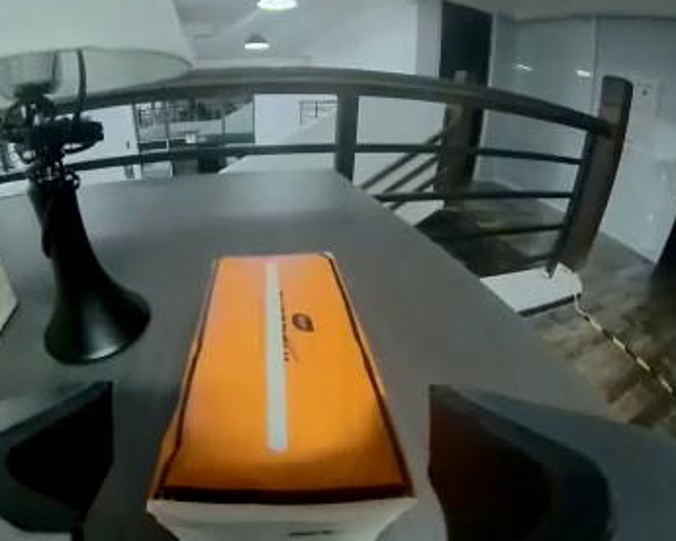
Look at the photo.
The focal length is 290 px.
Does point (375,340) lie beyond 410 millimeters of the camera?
no

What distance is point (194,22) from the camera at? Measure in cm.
438.2 centimeters

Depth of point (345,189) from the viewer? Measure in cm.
64.9 centimeters

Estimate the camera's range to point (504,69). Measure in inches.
144.2 inches

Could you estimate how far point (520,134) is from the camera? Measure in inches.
150.0 inches

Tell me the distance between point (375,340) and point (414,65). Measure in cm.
401.2 centimeters

